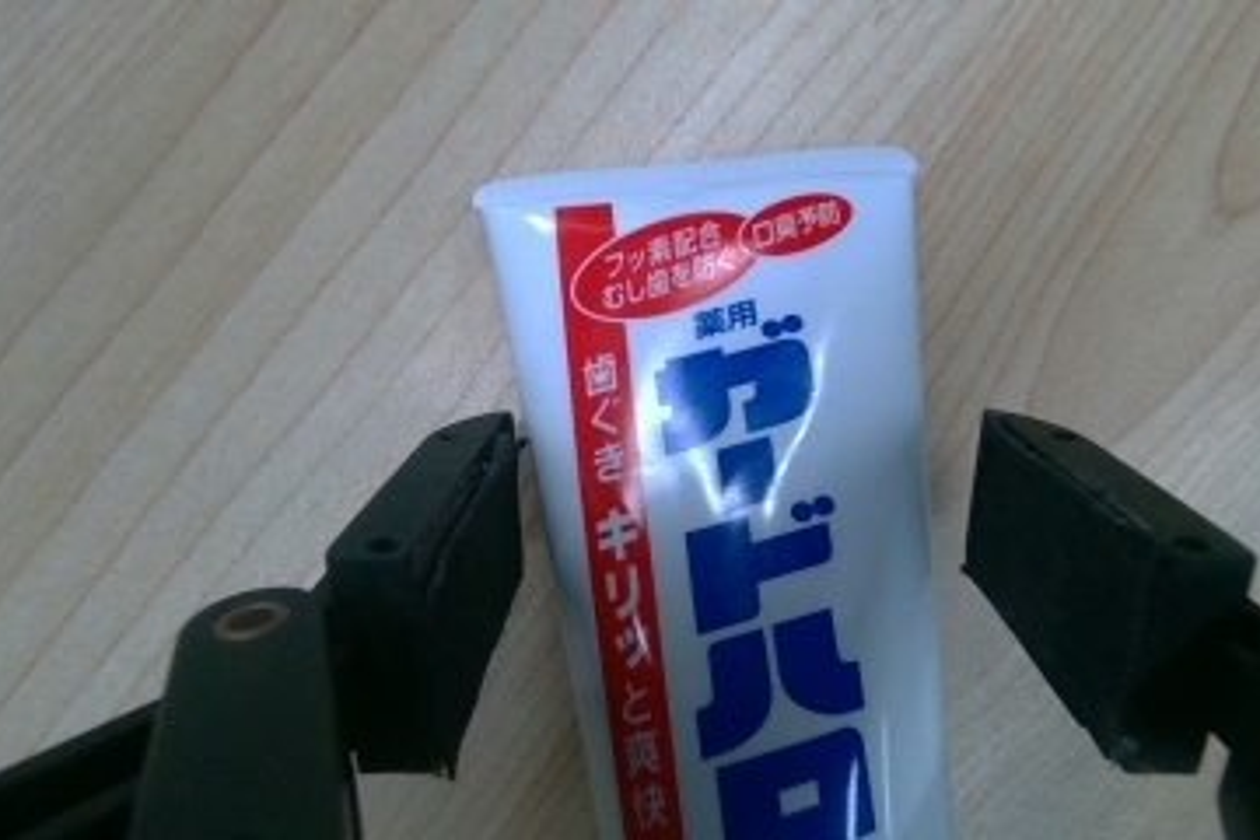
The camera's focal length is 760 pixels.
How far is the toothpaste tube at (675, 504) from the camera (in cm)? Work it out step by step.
Real size ≈ 4.8 cm
Endpoints: (543, 512), (920, 492)
Size in pixels = sqrt((920 - 543)^2 + (512 - 492)^2) = 378 px
Distance from the camera = focal length * real size / size in pixels = 760 * 4.8 / 378 = 9.7 cm
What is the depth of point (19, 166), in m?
0.110
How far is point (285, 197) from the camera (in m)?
0.111
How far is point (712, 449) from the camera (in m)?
0.093
